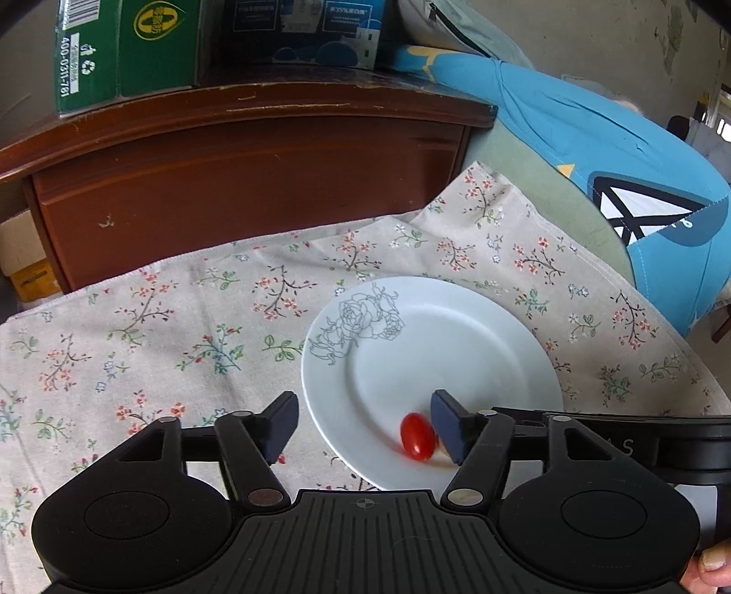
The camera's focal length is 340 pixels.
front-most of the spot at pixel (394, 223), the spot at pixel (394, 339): the spot at pixel (394, 339)
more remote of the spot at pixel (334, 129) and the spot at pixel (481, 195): the spot at pixel (481, 195)
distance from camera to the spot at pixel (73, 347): 20.2 cm
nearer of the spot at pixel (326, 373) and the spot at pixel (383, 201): the spot at pixel (326, 373)
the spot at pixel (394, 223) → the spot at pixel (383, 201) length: 2.7 cm
